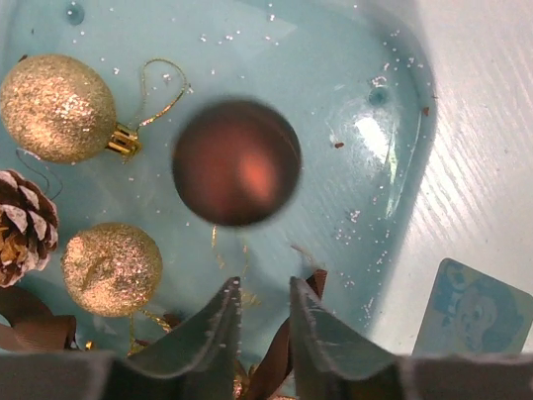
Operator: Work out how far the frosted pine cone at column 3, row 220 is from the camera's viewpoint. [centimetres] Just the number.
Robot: 13.4
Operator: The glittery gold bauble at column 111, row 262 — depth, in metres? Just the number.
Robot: 0.144
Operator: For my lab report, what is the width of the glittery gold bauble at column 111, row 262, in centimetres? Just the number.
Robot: 3.6
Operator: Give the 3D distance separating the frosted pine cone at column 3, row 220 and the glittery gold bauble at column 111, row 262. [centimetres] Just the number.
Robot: 3.9
